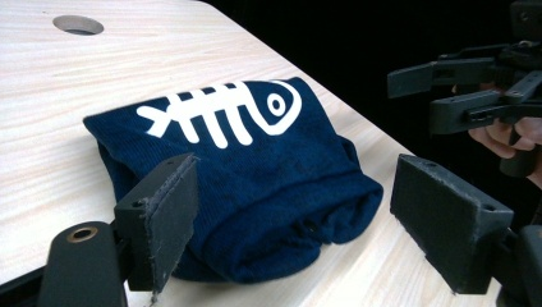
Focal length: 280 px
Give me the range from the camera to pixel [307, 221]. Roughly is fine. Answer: 19 cm
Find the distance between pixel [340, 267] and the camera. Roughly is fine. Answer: 21 cm
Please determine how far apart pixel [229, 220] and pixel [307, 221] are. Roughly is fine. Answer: 6 cm
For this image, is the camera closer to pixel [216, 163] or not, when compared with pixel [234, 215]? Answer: no
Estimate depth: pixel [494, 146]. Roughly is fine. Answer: 25 cm
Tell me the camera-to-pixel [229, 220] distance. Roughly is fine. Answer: 15 cm
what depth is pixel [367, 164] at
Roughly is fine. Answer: 32 cm
